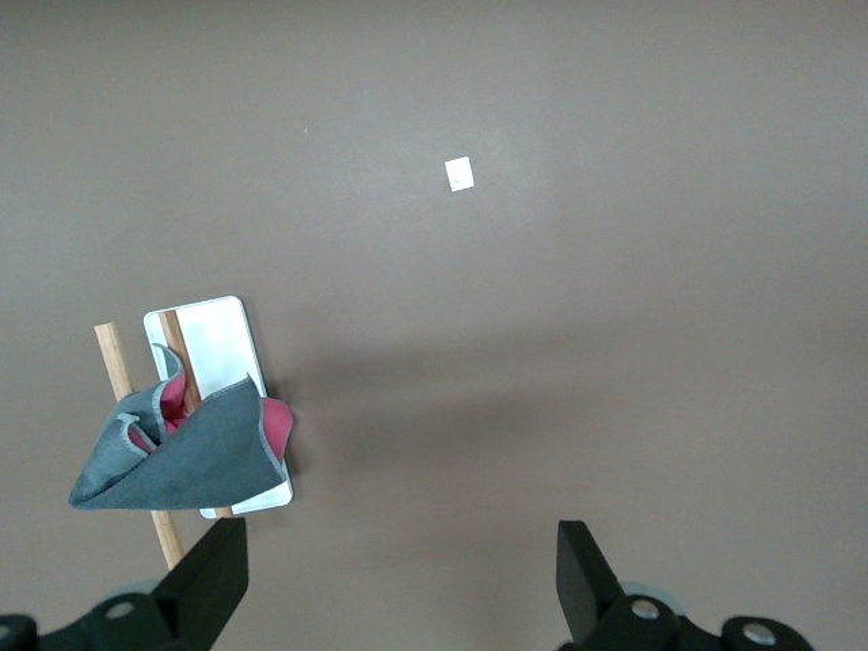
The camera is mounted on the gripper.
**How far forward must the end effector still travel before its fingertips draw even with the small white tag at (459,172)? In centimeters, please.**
39.6 centimeters

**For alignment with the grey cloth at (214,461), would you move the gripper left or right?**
Left

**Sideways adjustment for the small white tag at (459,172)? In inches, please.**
Right: 1.2 inches

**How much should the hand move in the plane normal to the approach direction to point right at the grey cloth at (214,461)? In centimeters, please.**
Left: 17.4 centimeters and down: 6.8 centimeters

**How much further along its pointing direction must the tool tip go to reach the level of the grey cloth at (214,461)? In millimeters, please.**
261 millimeters

